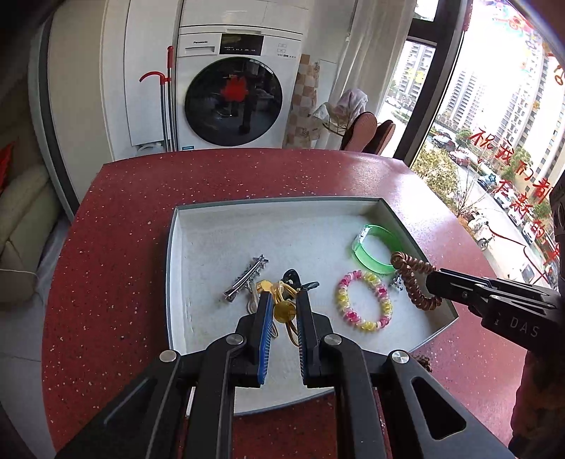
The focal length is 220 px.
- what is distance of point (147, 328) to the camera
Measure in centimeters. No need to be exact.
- Point (147, 328) sits about 16 cm away.
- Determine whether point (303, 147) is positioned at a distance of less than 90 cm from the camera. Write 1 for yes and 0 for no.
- 0
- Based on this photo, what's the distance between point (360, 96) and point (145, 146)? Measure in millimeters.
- I get 1107 mm.
